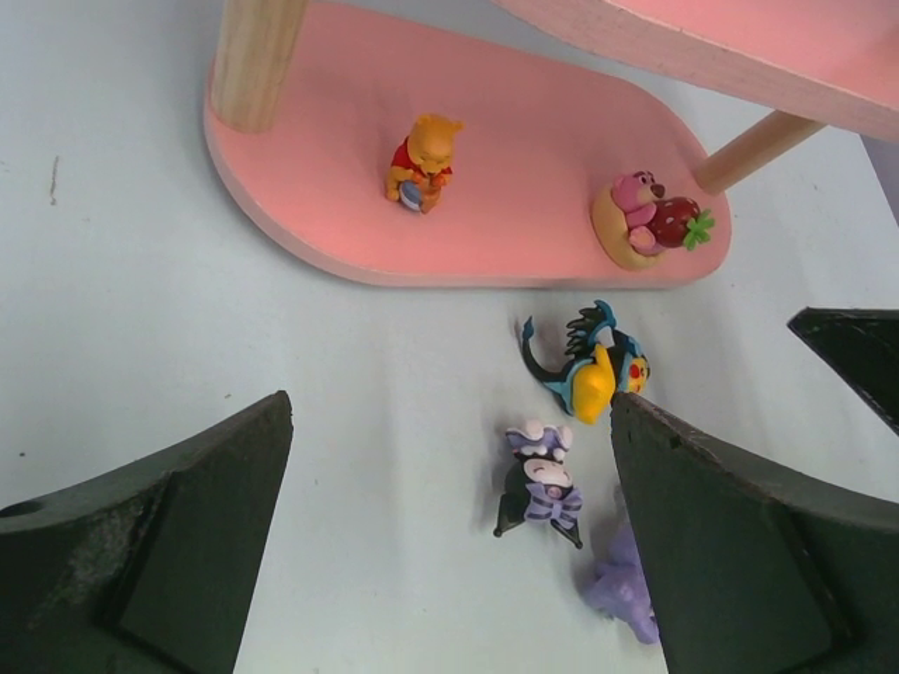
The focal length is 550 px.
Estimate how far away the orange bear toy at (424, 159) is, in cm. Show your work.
Real size: about 4.7 cm
Edge pixels: (406, 206), (442, 117)
Apparent size = sqrt((442 - 406)^2 + (206 - 117)^2) = 96 px
Depth = focal length * real size / apparent size = 550 * 4.7 / 96 = 26.9 cm
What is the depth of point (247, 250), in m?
0.27
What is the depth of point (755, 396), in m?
0.43
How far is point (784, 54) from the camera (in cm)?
18.1
